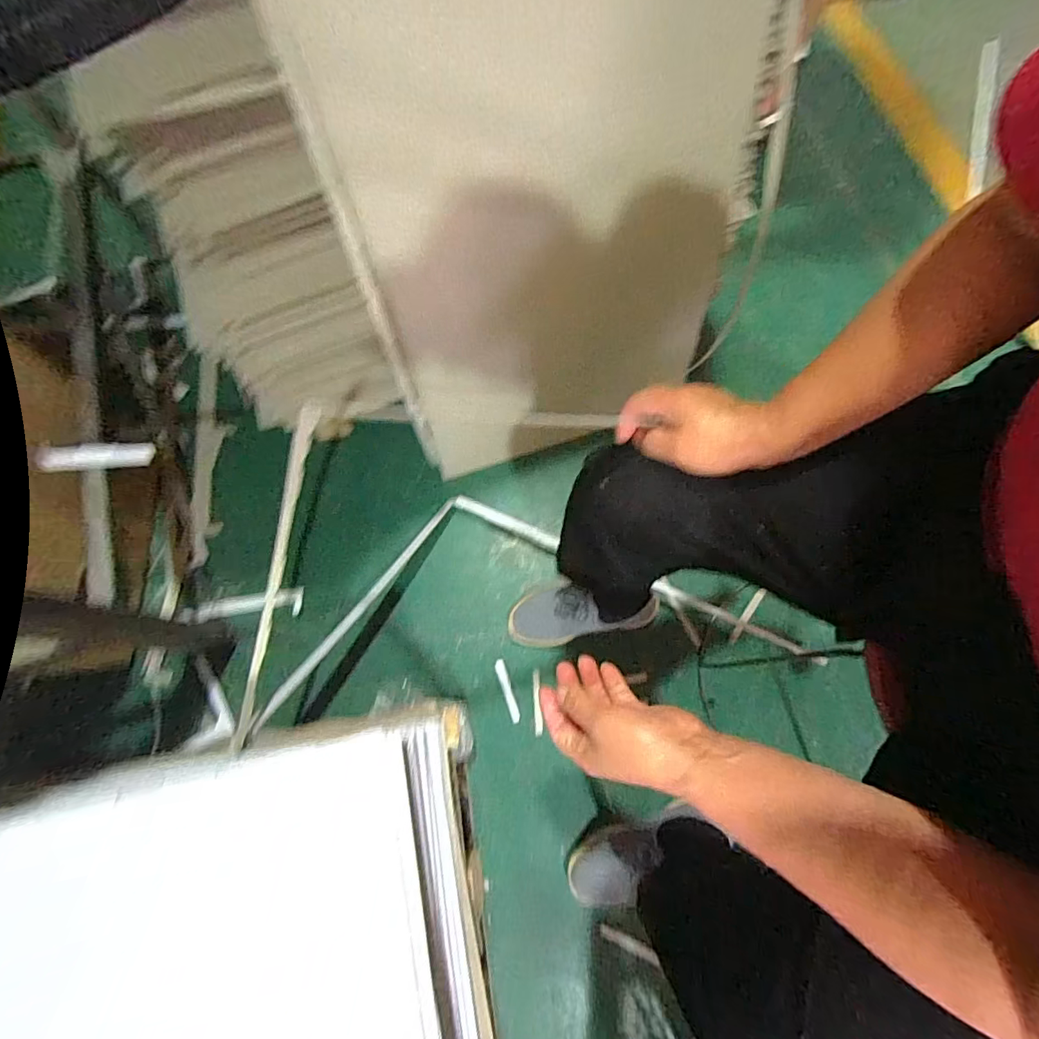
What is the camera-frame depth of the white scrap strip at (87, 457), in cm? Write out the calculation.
Edges: (33, 460), (156, 454)
Actual size across the view ~ 11.7 cm
Size in the image = sqrt((156 - 33)**2 + (460 - 454)**2) = 123 px
Focal length ~ 500 px
Distance from the camera = focal length * actual size / size in the image = 500 * 11.7 / 123 = 47.6 cm
